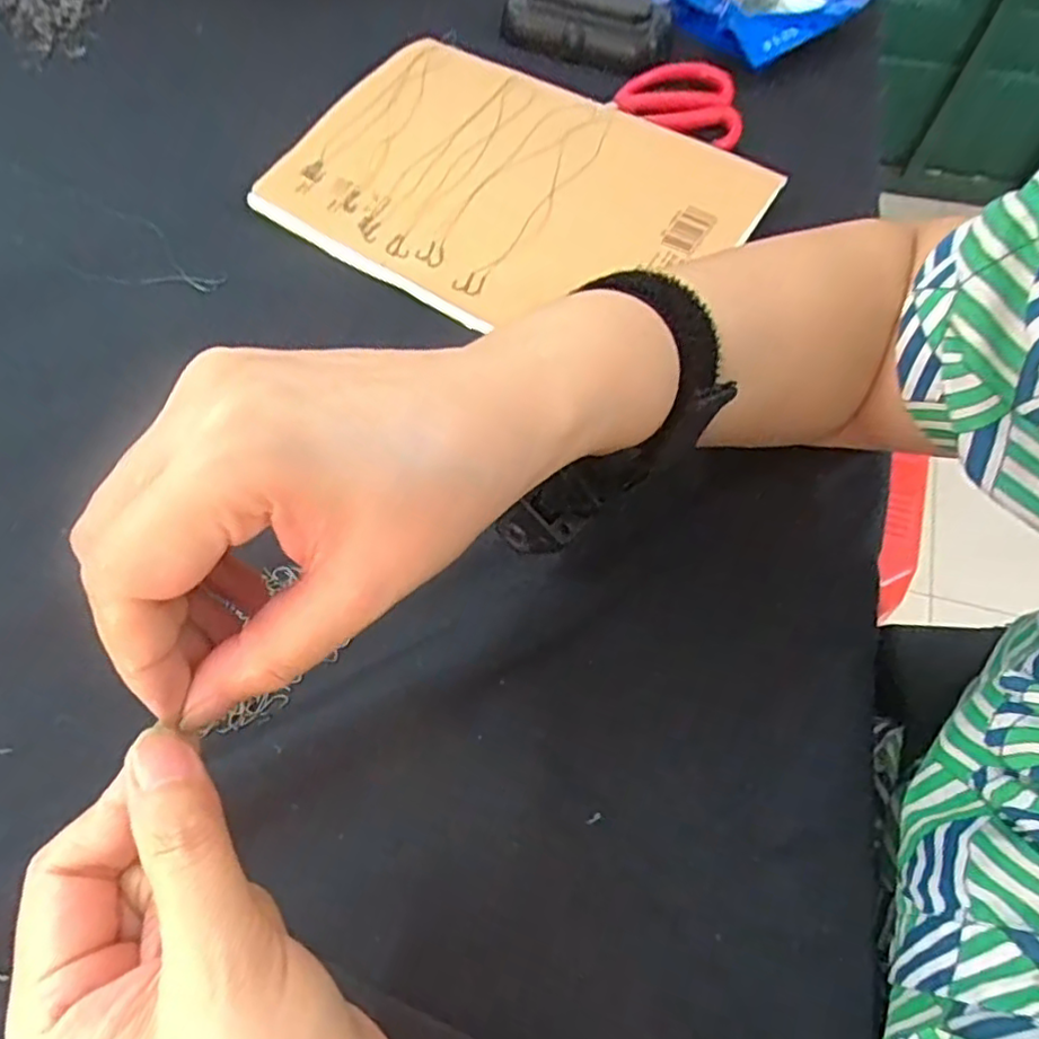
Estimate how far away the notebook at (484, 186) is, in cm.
40.4
